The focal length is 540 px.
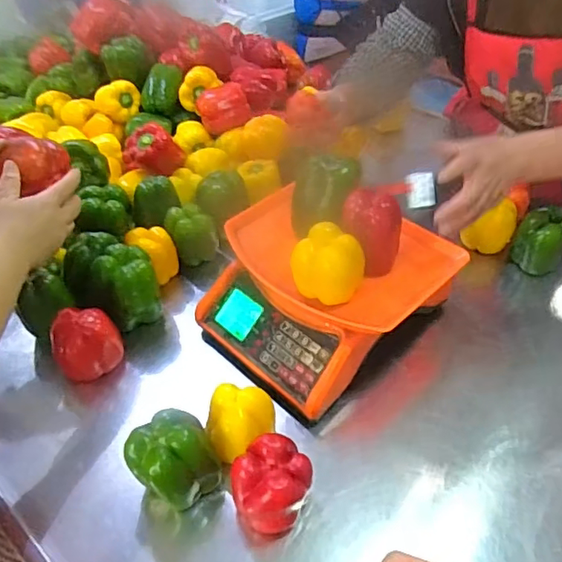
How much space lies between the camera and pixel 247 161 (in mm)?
999

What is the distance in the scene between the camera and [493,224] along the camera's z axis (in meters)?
0.88

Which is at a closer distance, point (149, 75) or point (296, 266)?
point (296, 266)

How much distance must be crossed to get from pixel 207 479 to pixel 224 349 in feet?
0.64

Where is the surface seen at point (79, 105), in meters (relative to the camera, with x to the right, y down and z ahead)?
(-0.443, -0.385, 1.186)

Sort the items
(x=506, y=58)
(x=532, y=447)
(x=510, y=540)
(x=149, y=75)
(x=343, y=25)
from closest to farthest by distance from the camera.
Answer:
1. (x=510, y=540)
2. (x=532, y=447)
3. (x=506, y=58)
4. (x=149, y=75)
5. (x=343, y=25)

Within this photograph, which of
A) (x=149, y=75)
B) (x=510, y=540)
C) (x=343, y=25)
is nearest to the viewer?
(x=510, y=540)

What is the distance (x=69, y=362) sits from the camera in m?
0.70

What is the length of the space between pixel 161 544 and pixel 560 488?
0.45m

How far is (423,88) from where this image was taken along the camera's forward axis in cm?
124.0

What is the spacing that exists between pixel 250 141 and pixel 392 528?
70.1cm

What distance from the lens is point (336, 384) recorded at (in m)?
0.67

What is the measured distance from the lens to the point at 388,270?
693mm

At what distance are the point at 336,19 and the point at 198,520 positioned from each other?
4.529ft

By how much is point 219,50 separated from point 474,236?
2.164ft

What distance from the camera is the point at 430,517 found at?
59.8 cm

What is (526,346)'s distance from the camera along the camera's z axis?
766 mm

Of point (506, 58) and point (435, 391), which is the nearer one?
point (435, 391)

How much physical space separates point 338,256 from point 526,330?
0.34 meters

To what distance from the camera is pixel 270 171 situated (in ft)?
3.30

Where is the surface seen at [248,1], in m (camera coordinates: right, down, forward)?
(-0.105, -0.906, 1.756)

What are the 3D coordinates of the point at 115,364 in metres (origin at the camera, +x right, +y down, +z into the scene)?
(-0.226, 0.114, 0.740)

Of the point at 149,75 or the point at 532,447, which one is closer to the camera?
the point at 532,447
